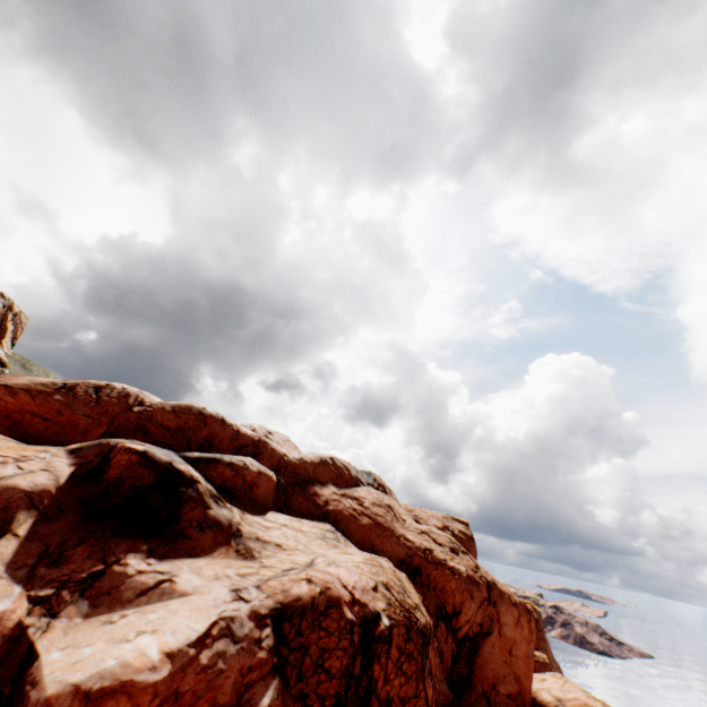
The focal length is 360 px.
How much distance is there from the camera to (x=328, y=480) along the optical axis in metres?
31.9

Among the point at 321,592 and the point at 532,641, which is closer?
the point at 321,592

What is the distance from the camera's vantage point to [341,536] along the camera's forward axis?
85.2 feet

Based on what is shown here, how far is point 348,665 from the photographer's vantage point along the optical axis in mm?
13539

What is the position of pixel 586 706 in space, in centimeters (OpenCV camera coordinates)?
(1883, 2866, 2923)

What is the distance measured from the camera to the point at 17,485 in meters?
15.8

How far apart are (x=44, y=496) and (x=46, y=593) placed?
4967 millimetres

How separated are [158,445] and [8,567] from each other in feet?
41.3

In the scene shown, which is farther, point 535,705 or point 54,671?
point 535,705

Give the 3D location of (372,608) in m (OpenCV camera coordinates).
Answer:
(0.85, 11.40, 16.07)

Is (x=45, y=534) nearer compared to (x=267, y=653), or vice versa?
(x=267, y=653)

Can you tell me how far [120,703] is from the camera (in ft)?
31.8

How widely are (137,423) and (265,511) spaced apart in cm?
1115

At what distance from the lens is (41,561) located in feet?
46.7

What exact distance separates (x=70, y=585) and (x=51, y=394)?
15530 millimetres

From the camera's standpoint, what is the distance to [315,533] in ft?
78.4

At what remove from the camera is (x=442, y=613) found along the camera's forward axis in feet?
84.5

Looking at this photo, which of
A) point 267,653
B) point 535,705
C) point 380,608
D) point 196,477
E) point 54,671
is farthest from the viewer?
point 535,705

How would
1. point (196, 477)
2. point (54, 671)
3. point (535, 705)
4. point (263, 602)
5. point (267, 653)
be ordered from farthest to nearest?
point (535, 705), point (196, 477), point (263, 602), point (267, 653), point (54, 671)

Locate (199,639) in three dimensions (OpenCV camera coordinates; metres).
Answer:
(-5.10, 9.53, 11.92)

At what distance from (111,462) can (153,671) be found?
12407 mm

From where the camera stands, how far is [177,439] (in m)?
26.1

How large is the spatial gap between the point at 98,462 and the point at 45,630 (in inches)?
373
